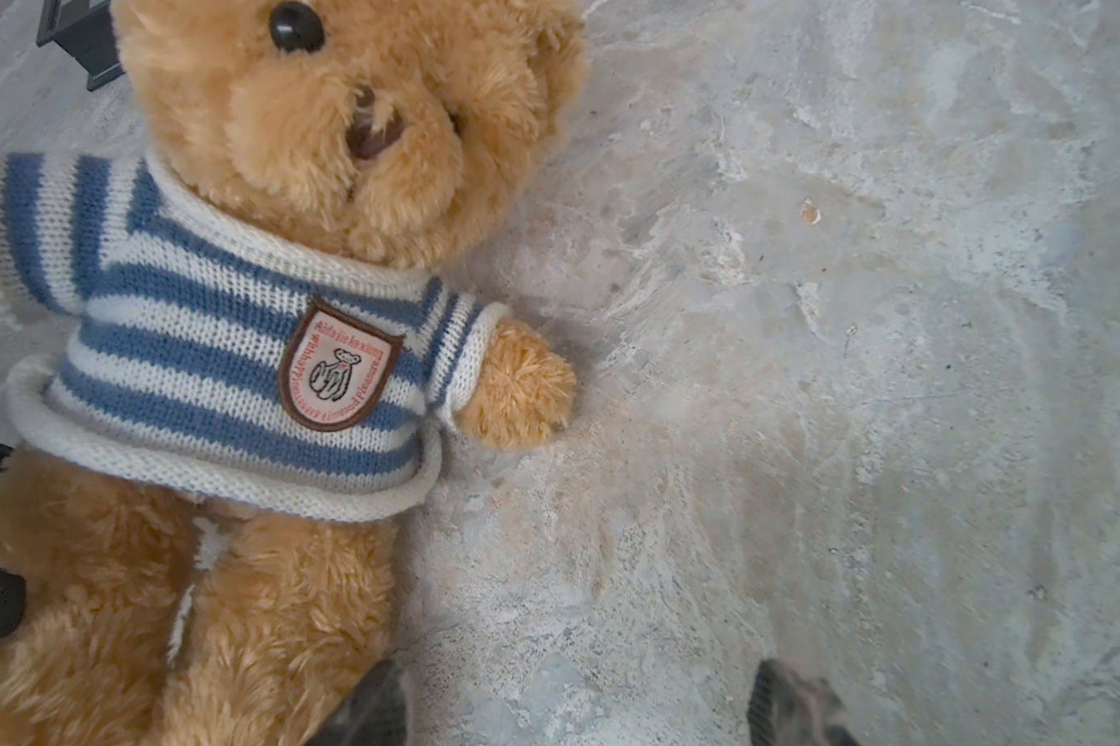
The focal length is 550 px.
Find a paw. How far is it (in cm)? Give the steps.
Position in the image: (523, 400)
Endpoints: (500, 448), (546, 342)
Apparent size = √((546 − 500)² + (448 − 342)²) = 116 px
True size ≈ 4.3 cm
Depth = focal length × true size / apparent size = 550 × 4.3 / 116 = 20.4 cm
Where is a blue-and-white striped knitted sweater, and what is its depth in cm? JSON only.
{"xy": [165, 400], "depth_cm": 15.8}
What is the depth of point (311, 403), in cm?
17.1
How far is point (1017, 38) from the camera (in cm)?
24.1
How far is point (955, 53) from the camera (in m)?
0.246
